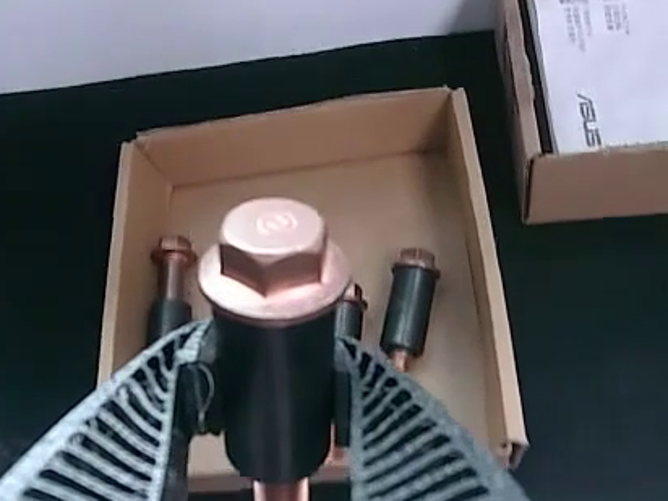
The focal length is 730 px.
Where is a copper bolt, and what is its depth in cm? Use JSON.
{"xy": [174, 258], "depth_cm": 33.2}
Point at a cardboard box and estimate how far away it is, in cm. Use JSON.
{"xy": [386, 162], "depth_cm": 35.3}
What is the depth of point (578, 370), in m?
0.29
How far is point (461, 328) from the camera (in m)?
0.30
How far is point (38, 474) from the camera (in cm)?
9.4
